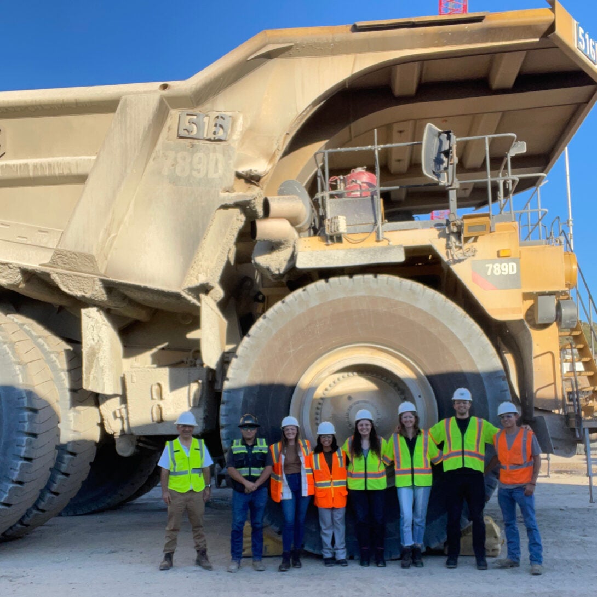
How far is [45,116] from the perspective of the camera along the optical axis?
5738mm

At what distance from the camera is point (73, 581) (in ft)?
15.1

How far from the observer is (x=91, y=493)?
807cm

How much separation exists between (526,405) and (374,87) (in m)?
2.80

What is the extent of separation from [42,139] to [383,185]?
330 centimetres

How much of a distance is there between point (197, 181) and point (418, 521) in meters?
2.86

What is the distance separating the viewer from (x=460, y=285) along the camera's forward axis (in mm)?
5695

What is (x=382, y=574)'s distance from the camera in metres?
4.63

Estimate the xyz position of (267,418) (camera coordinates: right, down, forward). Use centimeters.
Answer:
(-22, 87, 523)

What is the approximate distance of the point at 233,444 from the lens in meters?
5.04

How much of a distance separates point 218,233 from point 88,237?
0.95 m

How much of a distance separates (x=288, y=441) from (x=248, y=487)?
0.41m

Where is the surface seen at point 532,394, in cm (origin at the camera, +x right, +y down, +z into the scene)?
(168, 69, 522)

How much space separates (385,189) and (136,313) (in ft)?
7.27

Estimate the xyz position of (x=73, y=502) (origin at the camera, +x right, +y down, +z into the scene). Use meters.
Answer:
(-2.49, 2.26, 8.01)

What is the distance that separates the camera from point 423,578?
4.48 meters

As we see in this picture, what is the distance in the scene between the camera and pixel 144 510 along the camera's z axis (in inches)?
327

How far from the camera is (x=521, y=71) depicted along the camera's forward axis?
5.77 meters
